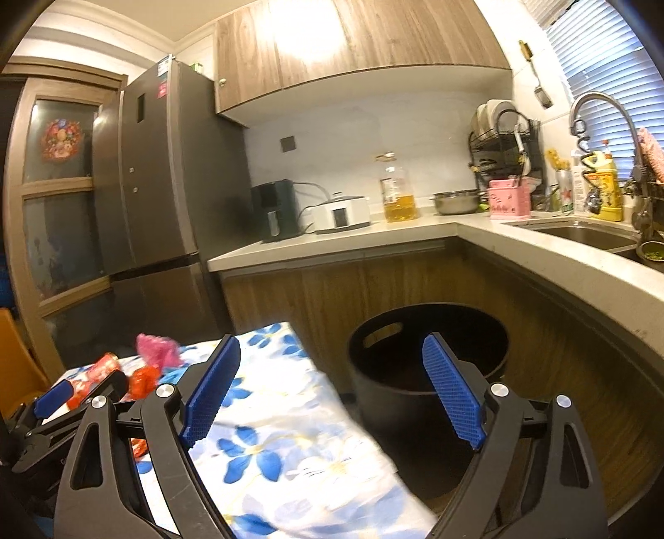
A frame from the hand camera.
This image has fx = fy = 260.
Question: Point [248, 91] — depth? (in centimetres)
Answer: Looks like 99.0 centimetres.

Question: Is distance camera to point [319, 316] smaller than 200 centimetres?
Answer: yes

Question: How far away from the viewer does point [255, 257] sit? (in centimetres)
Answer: The depth is 96.4 centimetres.

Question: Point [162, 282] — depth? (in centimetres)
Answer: That's 93.2 centimetres.

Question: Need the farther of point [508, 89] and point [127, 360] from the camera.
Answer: Point [508, 89] is deeper.

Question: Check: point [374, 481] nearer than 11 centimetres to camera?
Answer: no

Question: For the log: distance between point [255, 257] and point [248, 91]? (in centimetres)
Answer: Roughly 84.4 centimetres in a straight line.

